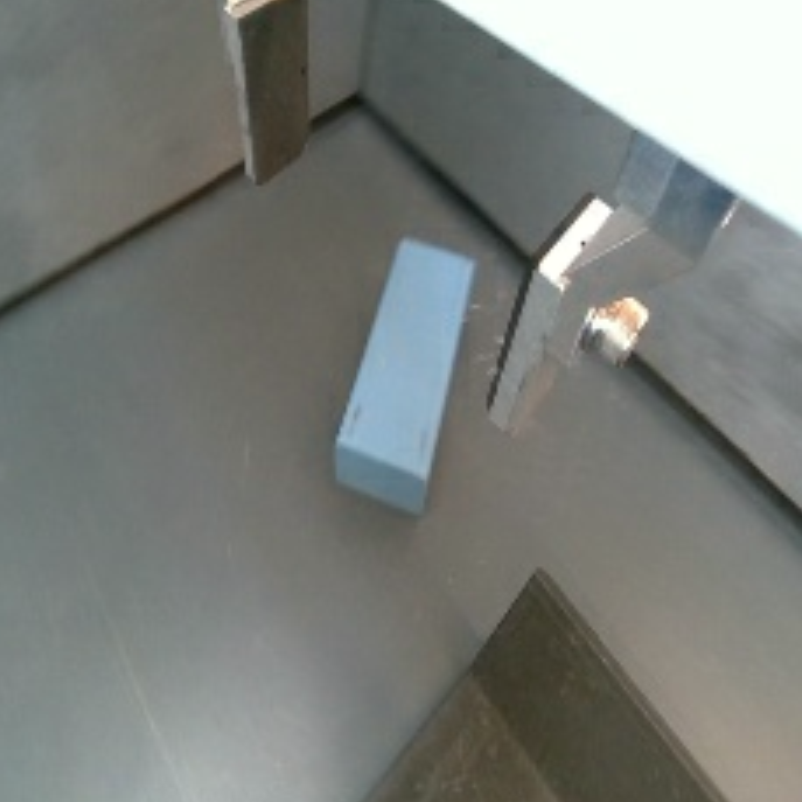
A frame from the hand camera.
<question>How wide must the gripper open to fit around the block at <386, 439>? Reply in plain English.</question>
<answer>About 1.5 inches, judging by the image.</answer>
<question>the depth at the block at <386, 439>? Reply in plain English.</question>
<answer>Depth: 9.0 inches.</answer>
